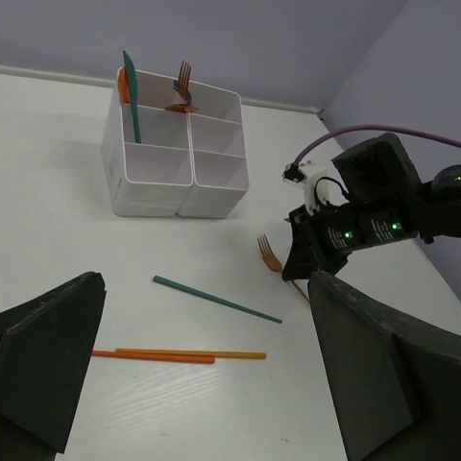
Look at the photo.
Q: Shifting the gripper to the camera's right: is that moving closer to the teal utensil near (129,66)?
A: No.
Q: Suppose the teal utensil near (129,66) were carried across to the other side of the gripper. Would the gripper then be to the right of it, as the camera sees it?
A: No.
